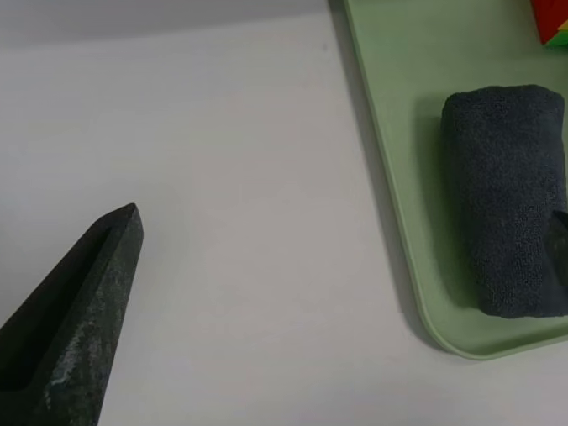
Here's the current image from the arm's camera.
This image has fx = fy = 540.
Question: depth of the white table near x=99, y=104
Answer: 31.2 cm.

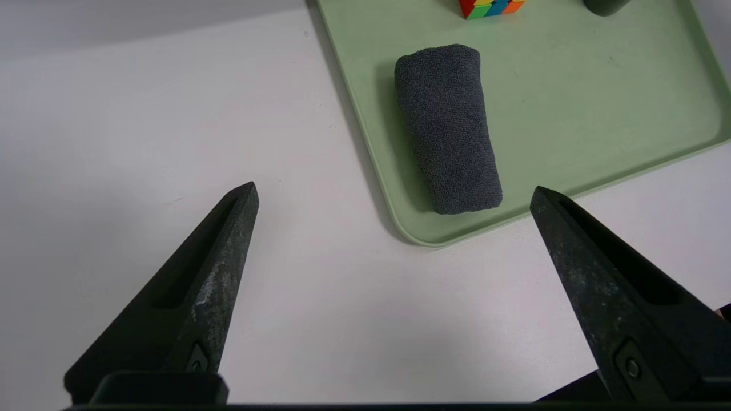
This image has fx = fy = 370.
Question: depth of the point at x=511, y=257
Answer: 30.7 cm.

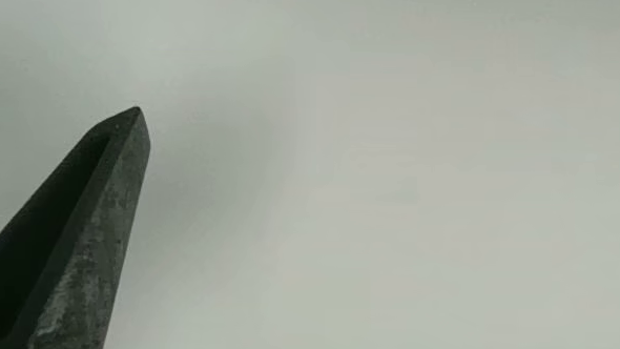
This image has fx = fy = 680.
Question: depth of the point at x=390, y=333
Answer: 32.4 cm.

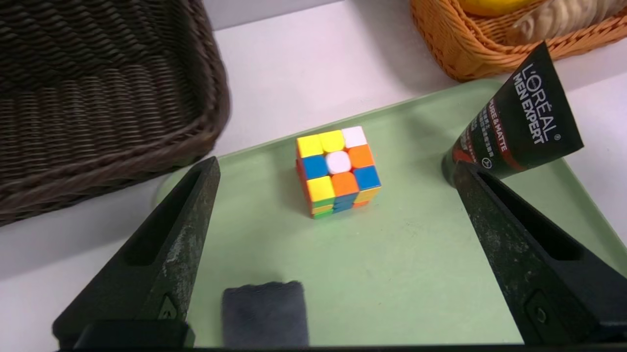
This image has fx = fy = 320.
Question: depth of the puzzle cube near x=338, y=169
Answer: 24.8 cm.

